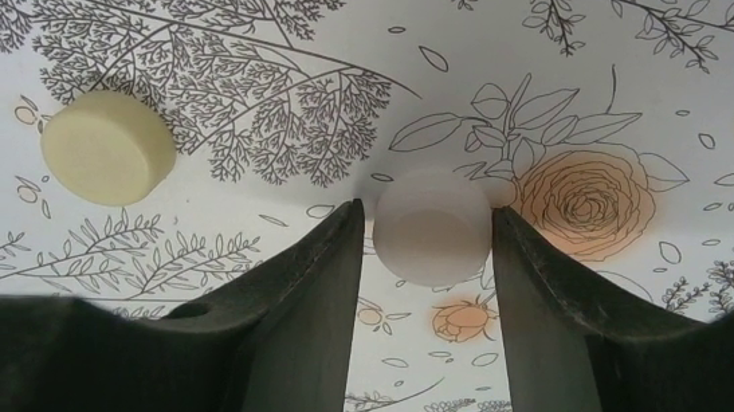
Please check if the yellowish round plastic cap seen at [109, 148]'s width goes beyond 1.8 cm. Yes
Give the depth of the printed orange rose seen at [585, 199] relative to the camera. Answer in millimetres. 144 mm
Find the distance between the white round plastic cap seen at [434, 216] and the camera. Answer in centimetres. 13.7 cm
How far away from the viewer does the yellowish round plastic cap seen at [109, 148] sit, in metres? 0.135 m
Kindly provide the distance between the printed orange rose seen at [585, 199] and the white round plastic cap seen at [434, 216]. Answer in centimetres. 4.2 cm
